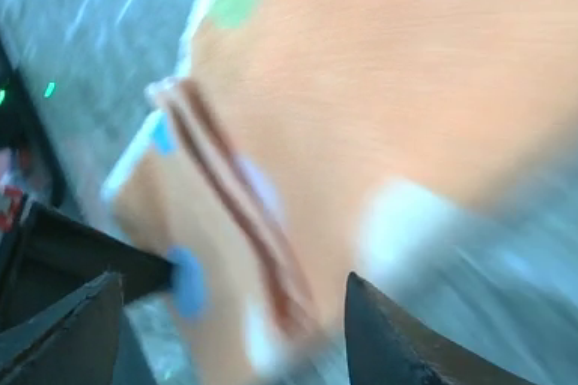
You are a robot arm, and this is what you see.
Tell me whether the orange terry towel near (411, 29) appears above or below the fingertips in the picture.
Above
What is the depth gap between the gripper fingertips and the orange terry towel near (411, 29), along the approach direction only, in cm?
5.5
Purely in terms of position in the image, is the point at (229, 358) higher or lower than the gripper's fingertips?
Lower
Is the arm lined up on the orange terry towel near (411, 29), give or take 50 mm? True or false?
False
